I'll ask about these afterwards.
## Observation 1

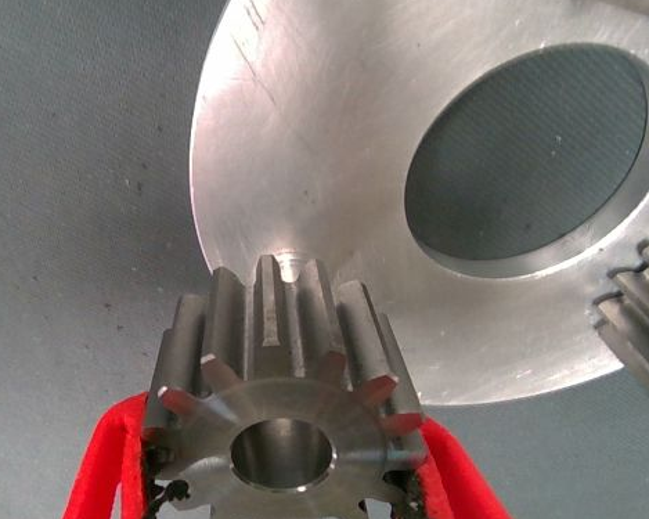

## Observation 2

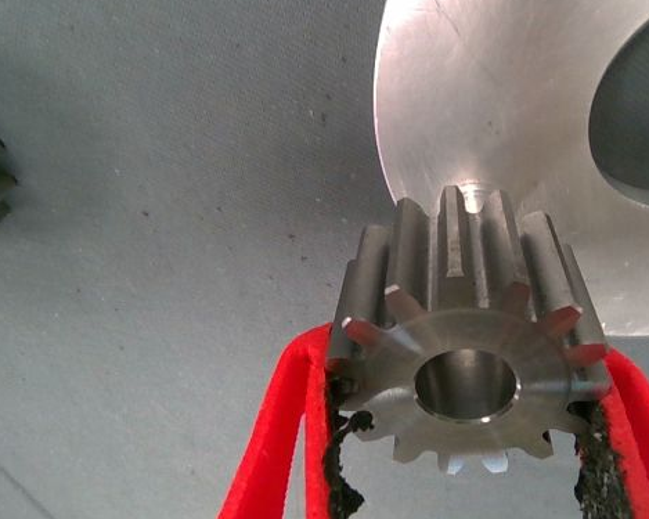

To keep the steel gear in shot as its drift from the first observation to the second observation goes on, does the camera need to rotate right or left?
right
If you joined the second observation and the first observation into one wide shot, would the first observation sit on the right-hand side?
yes
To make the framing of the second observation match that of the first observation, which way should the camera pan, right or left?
right
